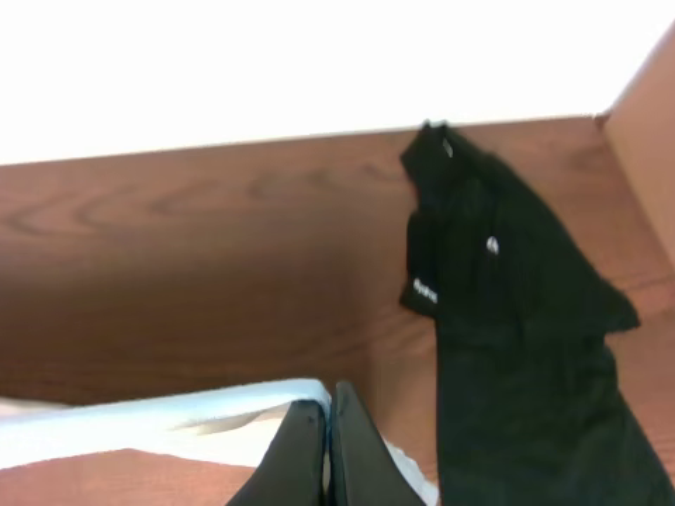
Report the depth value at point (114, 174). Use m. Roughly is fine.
Around 0.65 m.
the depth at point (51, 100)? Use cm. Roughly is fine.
The camera is 57 cm from point (51, 100).
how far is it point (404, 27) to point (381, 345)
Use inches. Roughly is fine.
Looks like 15 in.
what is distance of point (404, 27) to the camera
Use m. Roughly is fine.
Depth: 0.54 m.
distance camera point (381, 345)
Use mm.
Looks like 552 mm.
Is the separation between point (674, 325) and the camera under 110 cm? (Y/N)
Y
